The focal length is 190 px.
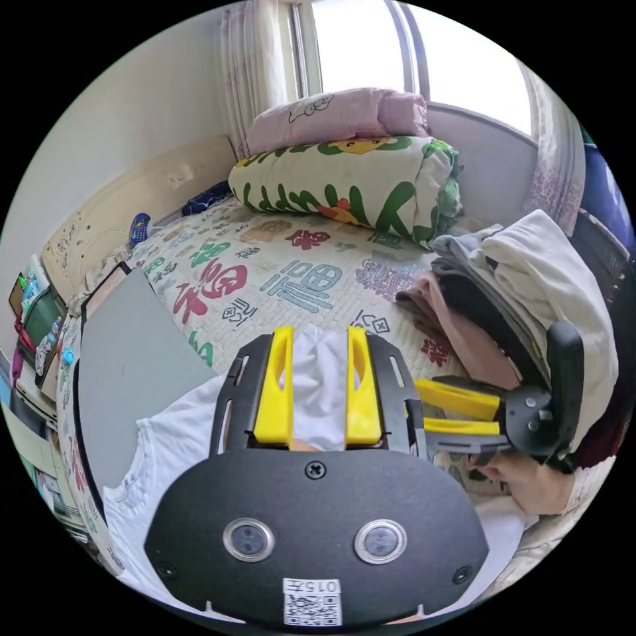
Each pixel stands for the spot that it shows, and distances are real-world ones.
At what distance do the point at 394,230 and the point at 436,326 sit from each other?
46.9 centimetres

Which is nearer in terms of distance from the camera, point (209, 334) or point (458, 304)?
point (458, 304)

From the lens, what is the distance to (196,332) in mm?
460

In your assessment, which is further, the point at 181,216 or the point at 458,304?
the point at 181,216

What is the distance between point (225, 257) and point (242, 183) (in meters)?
0.67

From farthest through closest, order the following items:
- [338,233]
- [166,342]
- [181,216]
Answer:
[181,216] > [338,233] > [166,342]

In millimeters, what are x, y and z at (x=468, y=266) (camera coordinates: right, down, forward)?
(311, -119, 308)

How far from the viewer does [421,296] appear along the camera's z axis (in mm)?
422

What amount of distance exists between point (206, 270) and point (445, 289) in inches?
32.76

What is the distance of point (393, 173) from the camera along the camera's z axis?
0.50 meters

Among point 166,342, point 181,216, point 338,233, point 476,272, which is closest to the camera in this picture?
point 476,272

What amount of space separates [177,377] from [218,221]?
48.08 inches

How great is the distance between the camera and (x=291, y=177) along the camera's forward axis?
73.5cm

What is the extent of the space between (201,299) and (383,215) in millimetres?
732

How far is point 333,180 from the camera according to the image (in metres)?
0.63

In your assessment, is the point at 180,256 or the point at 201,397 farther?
the point at 180,256

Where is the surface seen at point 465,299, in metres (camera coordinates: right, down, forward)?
(0.311, -0.050, 0.326)

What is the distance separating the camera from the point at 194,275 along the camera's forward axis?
26.20 inches

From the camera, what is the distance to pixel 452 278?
340 mm

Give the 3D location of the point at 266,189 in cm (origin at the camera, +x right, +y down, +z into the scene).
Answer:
(-30.4, -74.9, 86.4)

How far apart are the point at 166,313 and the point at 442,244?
865mm

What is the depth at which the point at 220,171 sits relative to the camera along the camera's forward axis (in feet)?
5.67

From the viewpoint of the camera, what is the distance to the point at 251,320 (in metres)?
0.48
